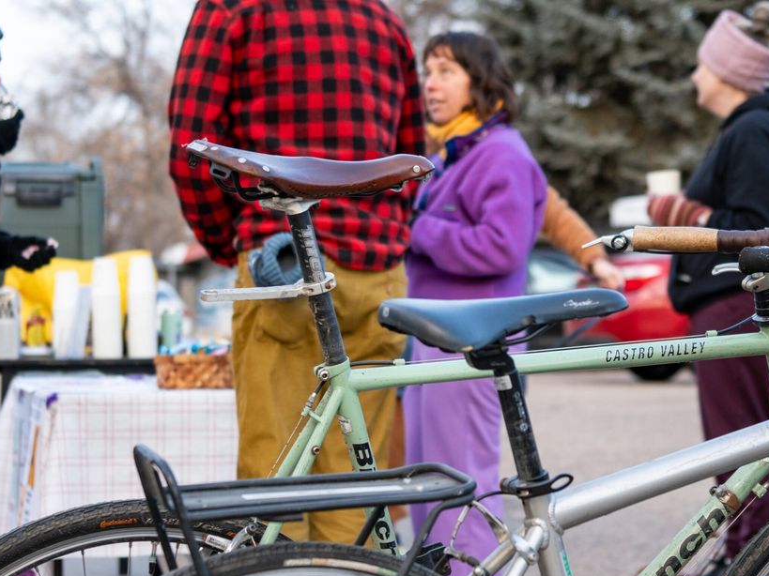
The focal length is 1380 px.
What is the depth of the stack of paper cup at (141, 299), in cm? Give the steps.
Opposite edges: (141, 253), (141, 358)
Actual size ~ 39.1 cm
Size in pixels = 358 - 253 = 105 px
Depth = focal length * actual size / size in pixels = 1380 * 39.1 / 105 = 513.9 cm
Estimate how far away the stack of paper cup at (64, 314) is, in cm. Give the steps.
Opposite edges: (68, 270), (58, 358)
Actual size ~ 32.9 cm
Size in pixels = sqrt((68 - 58)**2 + (358 - 270)**2) = 89 px
Depth = focal length * actual size / size in pixels = 1380 * 32.9 / 89 = 510.1 cm
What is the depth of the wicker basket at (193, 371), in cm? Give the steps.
Opposite edges: (155, 372), (232, 370)
Actual size ~ 24.9 cm
Size in pixels = sqrt((232 - 155)**2 + (372 - 370)**2) = 77 px
Depth = focal length * actual size / size in pixels = 1380 * 24.9 / 77 = 446.3 cm
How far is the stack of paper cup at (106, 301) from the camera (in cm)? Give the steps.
Opposite edges: (106, 256), (106, 359)
Actual size ~ 38.2 cm
Size in pixels = 359 - 256 = 103 px
Depth = focal length * actual size / size in pixels = 1380 * 38.2 / 103 = 511.8 cm
